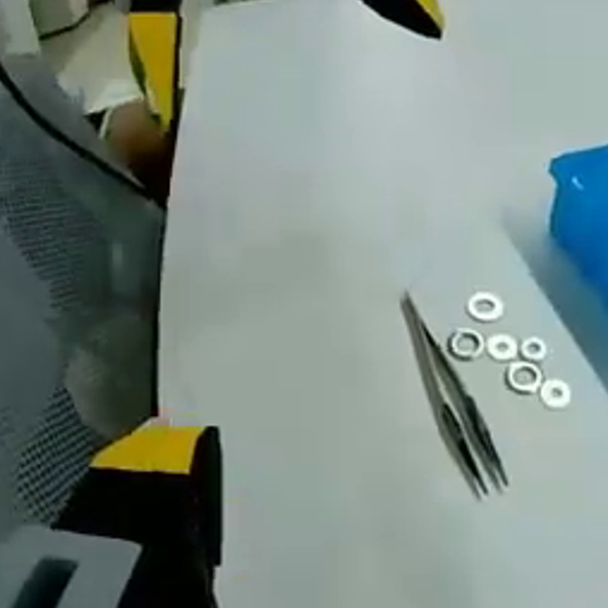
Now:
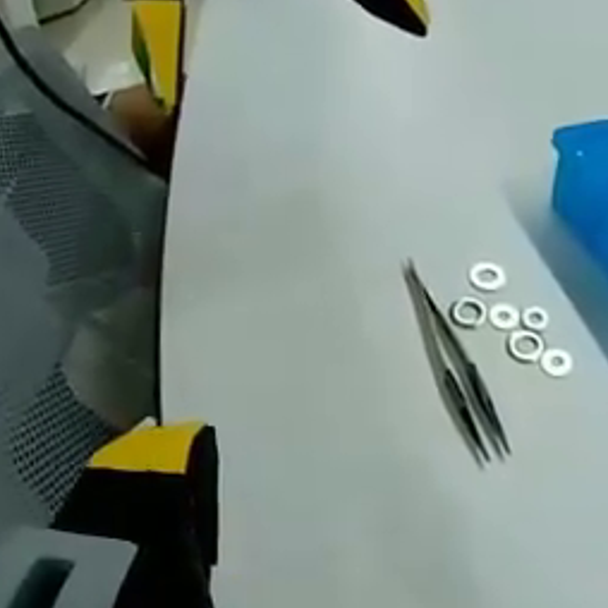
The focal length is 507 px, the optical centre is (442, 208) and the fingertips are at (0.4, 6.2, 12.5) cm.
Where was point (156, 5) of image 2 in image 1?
[152, 19]
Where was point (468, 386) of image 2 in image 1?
[465, 418]
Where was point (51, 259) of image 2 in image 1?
[49, 283]
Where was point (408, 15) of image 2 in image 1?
[421, 17]
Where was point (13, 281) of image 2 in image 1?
[12, 305]
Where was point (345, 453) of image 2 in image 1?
[344, 485]
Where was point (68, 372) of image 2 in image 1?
[71, 393]
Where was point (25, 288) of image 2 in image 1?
[24, 311]
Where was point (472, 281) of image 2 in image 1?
[470, 311]
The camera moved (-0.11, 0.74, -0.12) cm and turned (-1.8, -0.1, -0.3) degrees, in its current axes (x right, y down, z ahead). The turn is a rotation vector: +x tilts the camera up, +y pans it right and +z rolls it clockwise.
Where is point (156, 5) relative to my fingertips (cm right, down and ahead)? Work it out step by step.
In image 1: (152, 19)
Lens distortion: too large to triangulate
Depth by eye ≈ 18.1 cm
Right of the camera ≈ -12.3 cm
Down from the camera ≈ -8.7 cm
Offset = (right, down, depth) − fingertips = (-12.3, -8.7, 18.1) − (0.4, 6.2, 12.5) = (-12.7, -14.9, 5.6) cm
Would the fingertips close on that exact spot? no
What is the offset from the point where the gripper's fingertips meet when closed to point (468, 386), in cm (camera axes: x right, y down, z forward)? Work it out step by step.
In image 1: (465, 418)
Lens distortion: too large to triangulate
Depth by eye ≈ 22.7 cm
Right of the camera ≈ 1.2 cm
Down from the camera ≈ 8.3 cm
Offset = (right, down, depth) − fingertips = (1.2, 8.3, 22.7) − (0.4, 6.2, 12.5) = (0.8, 2.1, 10.2) cm
Would the fingertips close on that exact spot? no
